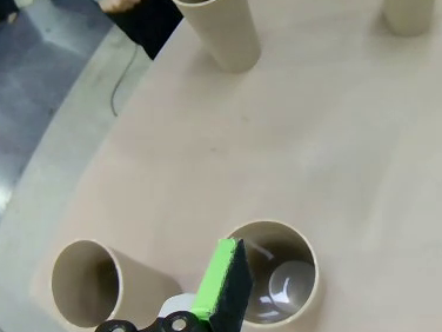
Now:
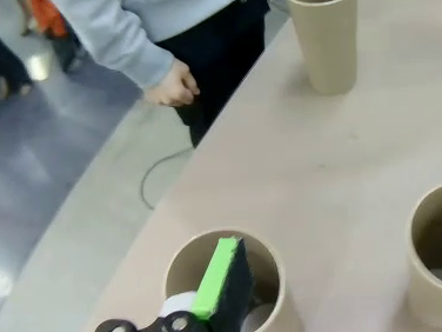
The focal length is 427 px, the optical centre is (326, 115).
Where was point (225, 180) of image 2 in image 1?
[134, 157]
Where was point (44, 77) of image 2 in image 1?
[29, 3]
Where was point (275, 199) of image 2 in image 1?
[173, 178]
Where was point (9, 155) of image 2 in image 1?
out of view
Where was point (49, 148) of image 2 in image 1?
[34, 75]
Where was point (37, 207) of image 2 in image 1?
[23, 135]
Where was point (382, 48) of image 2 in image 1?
[293, 20]
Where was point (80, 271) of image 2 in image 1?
[63, 195]
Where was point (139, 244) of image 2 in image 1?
[67, 213]
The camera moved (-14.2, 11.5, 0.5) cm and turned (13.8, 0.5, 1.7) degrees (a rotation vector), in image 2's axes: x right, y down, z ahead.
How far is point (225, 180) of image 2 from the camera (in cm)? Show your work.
In image 1: (134, 157)
Lens distortion: too large to triangulate
Depth by eye ≈ 51.3 cm
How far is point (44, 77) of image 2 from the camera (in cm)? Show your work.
In image 1: (29, 3)
Lens distortion: too large to triangulate
Depth by eye ≈ 214.2 cm
